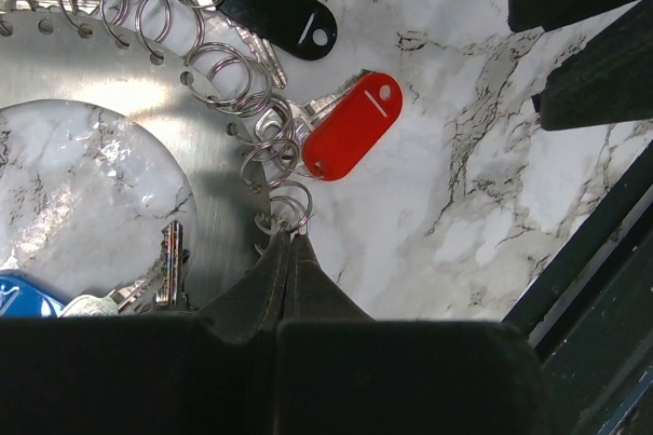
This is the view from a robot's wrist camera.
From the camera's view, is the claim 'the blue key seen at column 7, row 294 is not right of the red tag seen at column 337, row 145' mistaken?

No.

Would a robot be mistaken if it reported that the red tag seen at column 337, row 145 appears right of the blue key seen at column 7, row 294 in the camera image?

No.

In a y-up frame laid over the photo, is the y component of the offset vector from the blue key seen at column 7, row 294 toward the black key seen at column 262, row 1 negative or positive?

Positive.

